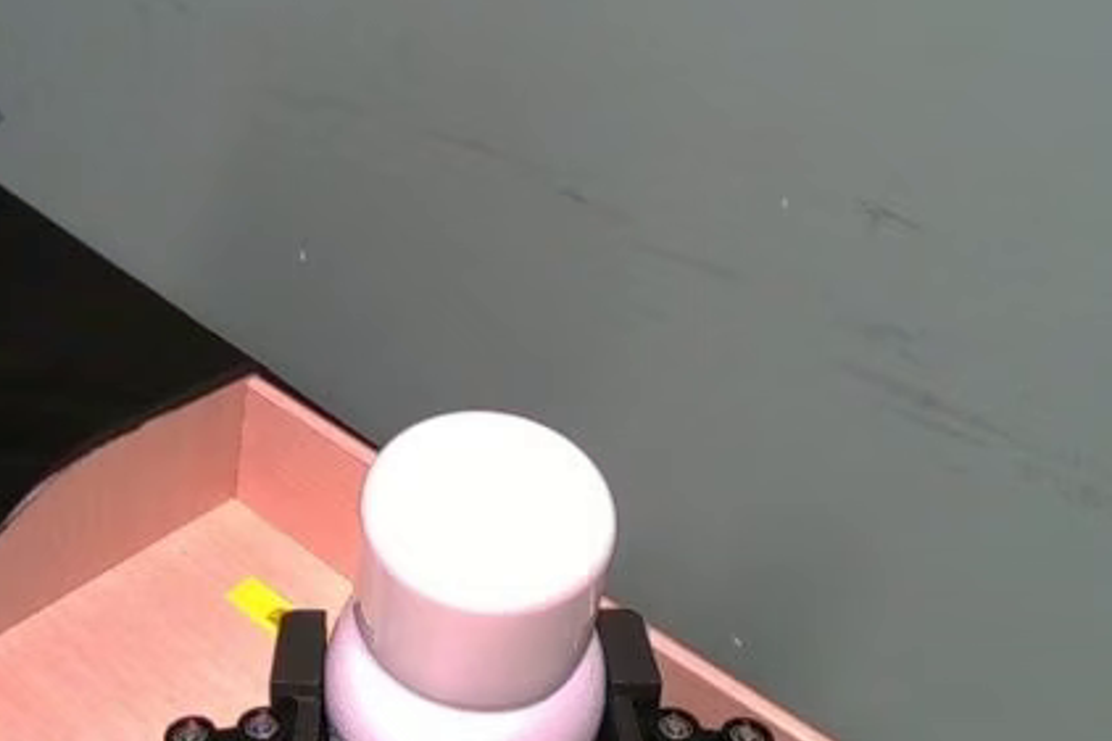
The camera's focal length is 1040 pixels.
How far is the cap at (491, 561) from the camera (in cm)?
12.7
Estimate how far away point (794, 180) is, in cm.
38.6
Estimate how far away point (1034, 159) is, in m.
0.334
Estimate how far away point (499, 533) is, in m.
0.129
